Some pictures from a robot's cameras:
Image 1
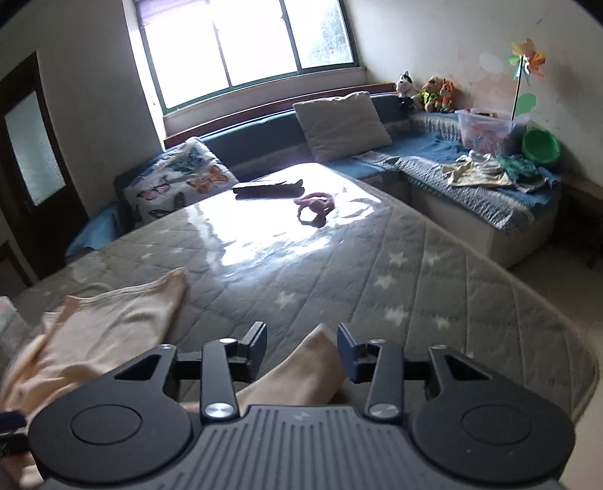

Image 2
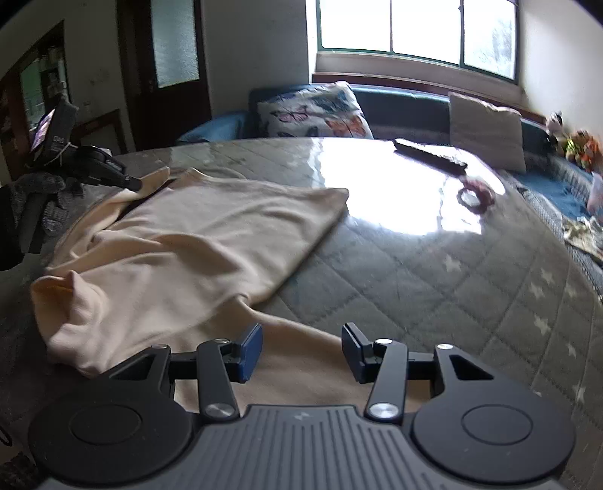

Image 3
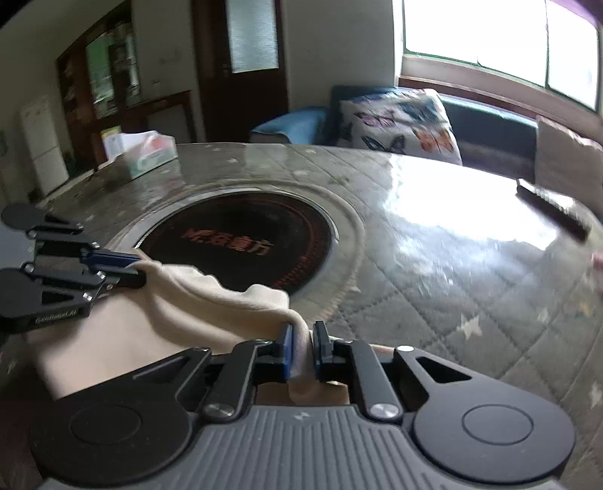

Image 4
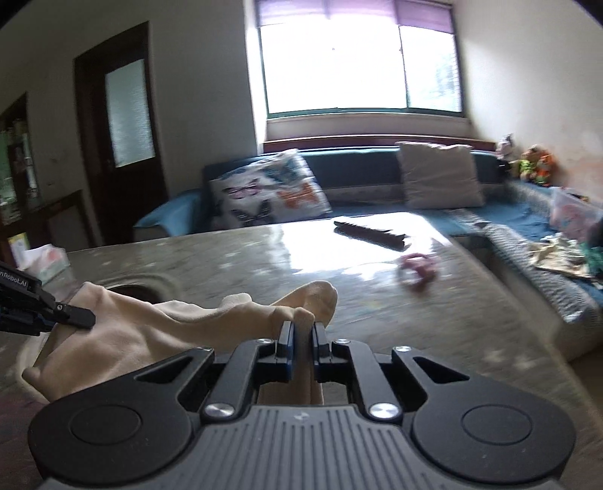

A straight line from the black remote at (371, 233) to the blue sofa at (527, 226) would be 1384 millimetres long.
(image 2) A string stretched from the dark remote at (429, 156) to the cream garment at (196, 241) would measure 454 millimetres.
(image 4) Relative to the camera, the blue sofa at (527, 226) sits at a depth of 1223 millimetres.
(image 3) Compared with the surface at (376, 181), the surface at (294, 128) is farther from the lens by 881 millimetres.
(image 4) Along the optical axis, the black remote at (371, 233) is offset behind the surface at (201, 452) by 475 millimetres.
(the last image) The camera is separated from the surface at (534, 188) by 1358 millimetres.
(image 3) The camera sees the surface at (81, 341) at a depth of 151 millimetres.
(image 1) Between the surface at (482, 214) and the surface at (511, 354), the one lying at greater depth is the surface at (482, 214).
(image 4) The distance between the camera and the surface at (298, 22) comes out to 1956 millimetres.
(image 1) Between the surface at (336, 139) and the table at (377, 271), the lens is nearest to the table at (377, 271).
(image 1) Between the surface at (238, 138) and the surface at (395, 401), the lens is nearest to the surface at (395, 401).
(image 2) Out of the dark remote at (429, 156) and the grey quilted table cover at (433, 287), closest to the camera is the grey quilted table cover.
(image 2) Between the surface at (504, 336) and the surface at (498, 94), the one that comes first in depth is the surface at (504, 336).
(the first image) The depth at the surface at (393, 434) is 48 millimetres.
